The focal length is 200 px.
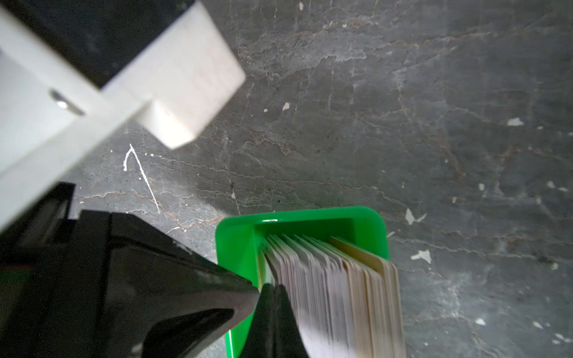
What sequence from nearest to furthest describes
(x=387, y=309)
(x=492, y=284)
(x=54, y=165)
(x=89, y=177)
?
(x=54, y=165)
(x=387, y=309)
(x=492, y=284)
(x=89, y=177)

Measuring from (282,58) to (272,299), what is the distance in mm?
151

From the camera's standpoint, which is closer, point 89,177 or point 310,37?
point 310,37

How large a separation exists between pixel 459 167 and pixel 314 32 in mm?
130

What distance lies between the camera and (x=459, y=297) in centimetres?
12.5

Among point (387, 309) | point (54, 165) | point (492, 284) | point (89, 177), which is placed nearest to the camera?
point (54, 165)

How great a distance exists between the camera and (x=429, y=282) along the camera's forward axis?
0.425ft

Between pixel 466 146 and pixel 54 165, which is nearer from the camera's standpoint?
pixel 54 165

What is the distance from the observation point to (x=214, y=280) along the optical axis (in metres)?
0.090

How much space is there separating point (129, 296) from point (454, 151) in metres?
0.174

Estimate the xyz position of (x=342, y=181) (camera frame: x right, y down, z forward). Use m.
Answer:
(0.049, 0.001, 0.143)

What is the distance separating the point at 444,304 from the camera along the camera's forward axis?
0.419 ft

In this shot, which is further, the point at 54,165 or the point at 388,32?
the point at 388,32

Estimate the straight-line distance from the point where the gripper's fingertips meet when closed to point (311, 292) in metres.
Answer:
0.020

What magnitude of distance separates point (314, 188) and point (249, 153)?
5.8 cm

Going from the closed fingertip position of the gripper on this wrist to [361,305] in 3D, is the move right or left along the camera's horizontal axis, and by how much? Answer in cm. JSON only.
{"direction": "right", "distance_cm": 4.2}

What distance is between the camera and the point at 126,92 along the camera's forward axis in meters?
0.046

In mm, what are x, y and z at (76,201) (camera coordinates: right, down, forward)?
(-212, 22, 215)

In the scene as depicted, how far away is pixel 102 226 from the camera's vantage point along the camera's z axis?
72 millimetres

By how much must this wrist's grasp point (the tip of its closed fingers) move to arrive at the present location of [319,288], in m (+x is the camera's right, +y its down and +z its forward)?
(0.023, -0.001, 0.004)

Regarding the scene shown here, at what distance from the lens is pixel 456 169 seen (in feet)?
0.411

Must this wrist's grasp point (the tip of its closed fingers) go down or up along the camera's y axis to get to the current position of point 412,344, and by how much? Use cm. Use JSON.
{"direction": "down", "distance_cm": 5.2}

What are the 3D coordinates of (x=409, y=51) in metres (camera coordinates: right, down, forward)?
(0.089, -0.079, 0.131)

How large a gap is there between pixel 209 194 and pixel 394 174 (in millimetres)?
142

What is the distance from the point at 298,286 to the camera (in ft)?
0.331

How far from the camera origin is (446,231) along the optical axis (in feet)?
0.417

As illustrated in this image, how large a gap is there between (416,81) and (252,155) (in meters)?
0.121
